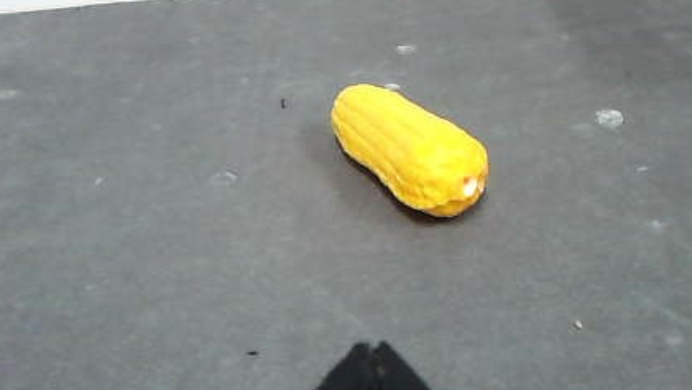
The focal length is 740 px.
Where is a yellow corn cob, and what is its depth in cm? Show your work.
Pixel: (408, 147)
Endpoints: (386, 186), (429, 112)
Size in pixels = √((429 − 386)² + (186 − 112)²) = 86 px
Physical size ≈ 4.6 cm
Depth = focal length × physical size / size in pixels = 740 × 4.6 / 86 = 39.6 cm
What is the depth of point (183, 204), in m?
0.403
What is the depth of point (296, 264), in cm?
35.1
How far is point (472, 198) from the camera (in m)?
0.358
